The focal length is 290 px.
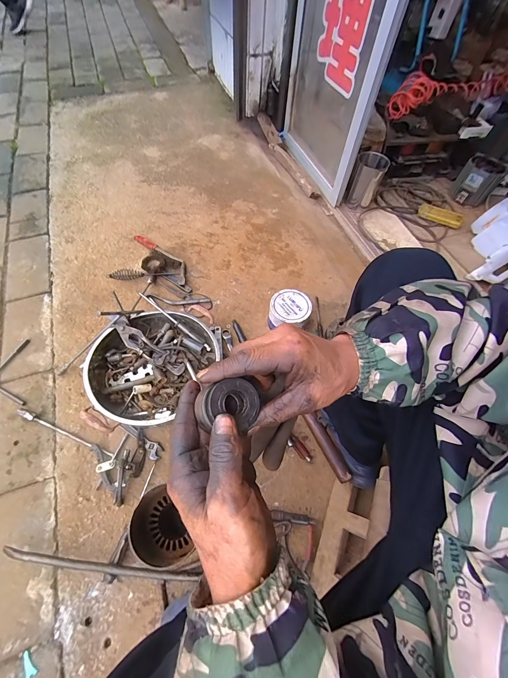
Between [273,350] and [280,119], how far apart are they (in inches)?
80.92

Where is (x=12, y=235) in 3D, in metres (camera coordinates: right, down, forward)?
(-0.927, -0.399, 1.097)

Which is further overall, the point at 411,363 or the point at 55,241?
the point at 55,241

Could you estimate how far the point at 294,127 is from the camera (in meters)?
1.715

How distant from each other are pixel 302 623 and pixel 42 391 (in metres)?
0.870

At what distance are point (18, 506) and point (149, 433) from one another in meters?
0.313

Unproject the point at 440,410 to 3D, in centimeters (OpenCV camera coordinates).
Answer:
(22.6, 8.7, 34.7)

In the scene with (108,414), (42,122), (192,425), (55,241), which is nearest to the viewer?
(192,425)

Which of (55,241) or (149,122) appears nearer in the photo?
(55,241)

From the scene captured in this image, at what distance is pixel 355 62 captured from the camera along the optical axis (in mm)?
1217

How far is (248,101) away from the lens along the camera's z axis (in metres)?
1.724

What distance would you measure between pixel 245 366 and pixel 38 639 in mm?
752

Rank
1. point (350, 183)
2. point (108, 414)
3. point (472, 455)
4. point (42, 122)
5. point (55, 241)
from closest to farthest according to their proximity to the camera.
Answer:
1. point (472, 455)
2. point (108, 414)
3. point (55, 241)
4. point (350, 183)
5. point (42, 122)

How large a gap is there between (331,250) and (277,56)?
4.425 ft

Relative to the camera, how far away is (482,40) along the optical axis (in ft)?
5.864

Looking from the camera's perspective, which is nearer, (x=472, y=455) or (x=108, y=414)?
(x=472, y=455)

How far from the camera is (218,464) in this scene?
8.11 inches

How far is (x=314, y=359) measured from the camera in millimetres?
243

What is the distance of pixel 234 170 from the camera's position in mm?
1445

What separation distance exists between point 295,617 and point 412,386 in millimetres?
201

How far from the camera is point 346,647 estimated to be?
252 millimetres

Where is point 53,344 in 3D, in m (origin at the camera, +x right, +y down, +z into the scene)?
(-0.608, 0.015, 0.867)

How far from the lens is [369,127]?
1.302 m
